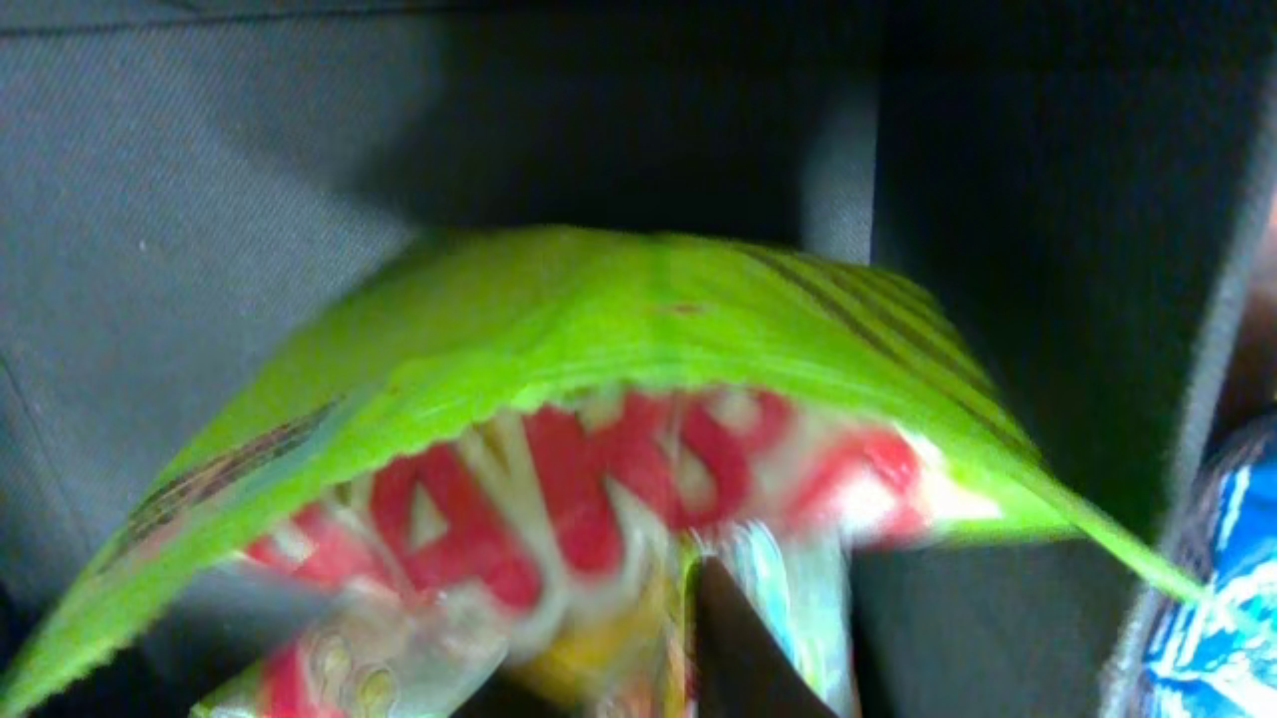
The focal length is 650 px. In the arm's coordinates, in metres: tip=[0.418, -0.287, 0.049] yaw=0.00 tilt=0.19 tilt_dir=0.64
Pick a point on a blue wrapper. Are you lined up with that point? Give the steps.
Blue wrapper: pixel (1208, 677)
Where the gripper would land: (603, 435)
Gap right in the image ≈ 0.147 m
Gap up in the image ≈ -0.062 m
Image right, in the arm's axes = (cos(yaw), sin(yaw)) = (cos(0.00), sin(0.00)) = (1.000, 0.000)
Image up, in the arm's axes = (-sin(yaw), cos(yaw)) = (0.000, 1.000)
Move = gap right × image right + gap up × image up = 0.147 × (1.000, 0.000) + (-0.062) × (0.000, 1.000) = (0.147, -0.062) m
New position = tip + move = (0.418, -0.287) + (0.147, -0.062) = (0.565, -0.349) m
Length of the move = √(0.147² + (-0.062)²) = 0.160 m
Lined up (within 0.02 m)? 0.160 ≥ 0.02, so no
